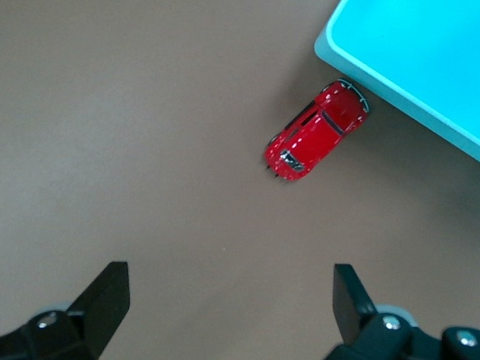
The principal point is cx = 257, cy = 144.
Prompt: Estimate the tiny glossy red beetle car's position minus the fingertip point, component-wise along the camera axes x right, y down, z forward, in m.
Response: (0.085, -0.090, 0.155)

